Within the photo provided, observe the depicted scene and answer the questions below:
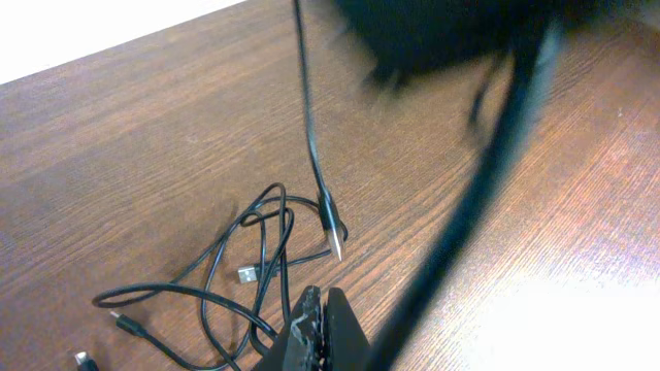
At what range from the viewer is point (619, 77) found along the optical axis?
0.469 m

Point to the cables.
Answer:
(262, 257)

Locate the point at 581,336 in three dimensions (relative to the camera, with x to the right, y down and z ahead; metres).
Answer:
(0.197, 0.119, 0.261)

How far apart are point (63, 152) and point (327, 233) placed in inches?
10.58

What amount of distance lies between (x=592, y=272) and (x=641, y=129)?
0.242m

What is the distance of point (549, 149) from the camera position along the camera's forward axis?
1.233 ft

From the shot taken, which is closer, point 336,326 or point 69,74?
point 336,326

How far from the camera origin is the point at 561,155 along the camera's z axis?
1.224ft

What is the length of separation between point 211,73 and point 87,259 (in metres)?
0.245

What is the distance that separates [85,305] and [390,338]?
0.228 m

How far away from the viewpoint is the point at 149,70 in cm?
39.9

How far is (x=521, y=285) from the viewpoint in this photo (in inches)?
11.06

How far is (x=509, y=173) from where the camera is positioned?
13.82 inches

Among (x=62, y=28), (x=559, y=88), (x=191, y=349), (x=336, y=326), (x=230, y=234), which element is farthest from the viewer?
(x=559, y=88)

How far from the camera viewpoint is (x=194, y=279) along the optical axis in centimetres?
26.3

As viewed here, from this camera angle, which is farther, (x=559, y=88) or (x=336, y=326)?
(x=559, y=88)

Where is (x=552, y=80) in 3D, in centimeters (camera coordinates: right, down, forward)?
(30.1, -14.3, 45.1)

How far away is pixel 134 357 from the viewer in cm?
22.9
